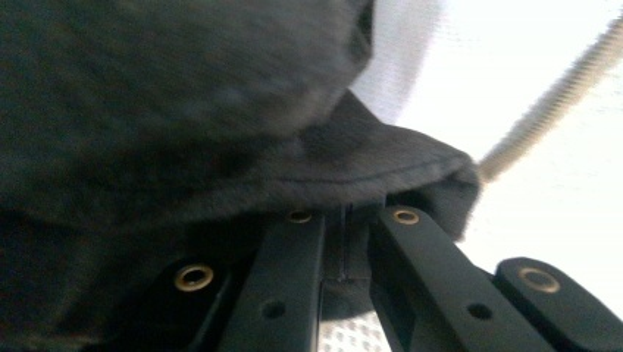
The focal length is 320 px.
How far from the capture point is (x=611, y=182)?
139 mm

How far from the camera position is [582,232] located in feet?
0.430

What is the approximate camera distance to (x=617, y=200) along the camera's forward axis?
0.136 meters

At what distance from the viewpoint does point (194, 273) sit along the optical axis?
0.061m

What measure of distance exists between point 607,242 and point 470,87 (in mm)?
89

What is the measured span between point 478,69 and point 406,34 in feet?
0.134

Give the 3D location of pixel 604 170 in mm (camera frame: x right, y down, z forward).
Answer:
(130, -2, 140)

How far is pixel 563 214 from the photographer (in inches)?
5.29

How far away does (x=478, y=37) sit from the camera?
0.163 meters

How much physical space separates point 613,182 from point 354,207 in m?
0.132

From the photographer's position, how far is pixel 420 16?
0.528 feet

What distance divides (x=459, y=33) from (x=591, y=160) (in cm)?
8.6

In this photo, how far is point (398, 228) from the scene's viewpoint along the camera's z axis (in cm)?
7.2

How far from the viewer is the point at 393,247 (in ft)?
0.226

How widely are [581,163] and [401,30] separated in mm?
103

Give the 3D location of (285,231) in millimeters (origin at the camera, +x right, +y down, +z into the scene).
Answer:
(-6, 13, 73)

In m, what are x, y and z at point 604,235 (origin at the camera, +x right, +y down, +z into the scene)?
(0.121, 0.024, 0.130)
